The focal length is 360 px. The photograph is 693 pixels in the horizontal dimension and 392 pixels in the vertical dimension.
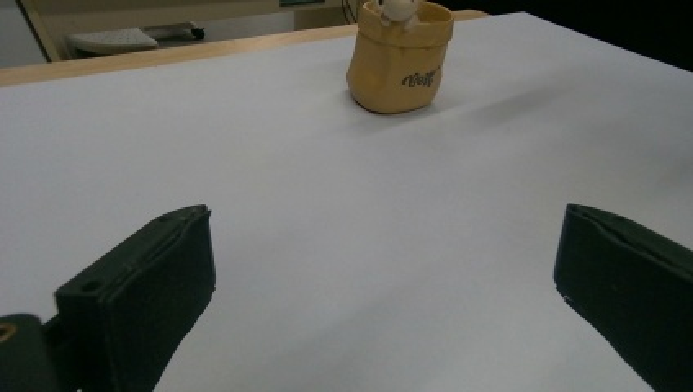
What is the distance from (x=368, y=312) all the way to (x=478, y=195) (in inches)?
4.79

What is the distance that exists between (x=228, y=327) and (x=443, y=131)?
0.749ft

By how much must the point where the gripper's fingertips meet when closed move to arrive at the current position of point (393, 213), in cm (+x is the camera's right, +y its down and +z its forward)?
(2.0, 0.3, 11.1)

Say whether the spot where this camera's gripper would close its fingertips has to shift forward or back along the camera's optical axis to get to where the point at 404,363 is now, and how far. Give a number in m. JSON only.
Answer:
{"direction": "forward", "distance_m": 0.042}

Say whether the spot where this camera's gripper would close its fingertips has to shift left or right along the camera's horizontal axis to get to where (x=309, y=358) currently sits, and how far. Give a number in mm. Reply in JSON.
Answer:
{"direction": "left", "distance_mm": 26}

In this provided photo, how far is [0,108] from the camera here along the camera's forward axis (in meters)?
0.273

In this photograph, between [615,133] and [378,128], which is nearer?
[378,128]

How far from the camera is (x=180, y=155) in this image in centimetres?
24.9

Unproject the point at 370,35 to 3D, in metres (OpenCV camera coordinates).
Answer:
(0.018, -0.128, 0.281)

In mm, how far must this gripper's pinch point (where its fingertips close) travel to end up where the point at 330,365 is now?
78

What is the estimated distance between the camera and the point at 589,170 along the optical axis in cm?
27.8

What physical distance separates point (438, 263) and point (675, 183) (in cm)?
22.5

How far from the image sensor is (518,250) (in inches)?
8.29

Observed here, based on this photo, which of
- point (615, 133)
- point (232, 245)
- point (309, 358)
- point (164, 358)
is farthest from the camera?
point (615, 133)

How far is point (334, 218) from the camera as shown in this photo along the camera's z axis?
0.712ft

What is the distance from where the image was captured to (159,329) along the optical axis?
0.069 meters

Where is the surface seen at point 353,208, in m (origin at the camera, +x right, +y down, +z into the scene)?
(0.004, 0.008, 0.225)

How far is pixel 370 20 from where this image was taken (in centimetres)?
27.5

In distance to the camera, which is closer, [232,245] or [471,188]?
[232,245]

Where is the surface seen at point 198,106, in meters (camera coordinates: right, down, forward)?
(-0.126, -0.076, 0.300)

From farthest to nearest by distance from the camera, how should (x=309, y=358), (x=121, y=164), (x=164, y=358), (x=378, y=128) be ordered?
(x=378, y=128)
(x=121, y=164)
(x=309, y=358)
(x=164, y=358)

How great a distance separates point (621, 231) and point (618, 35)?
2.382 feet

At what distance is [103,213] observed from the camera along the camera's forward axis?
20.4 centimetres

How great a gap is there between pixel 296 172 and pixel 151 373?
0.613 feet

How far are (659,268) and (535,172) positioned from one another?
22.6cm

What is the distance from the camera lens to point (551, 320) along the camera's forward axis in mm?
177
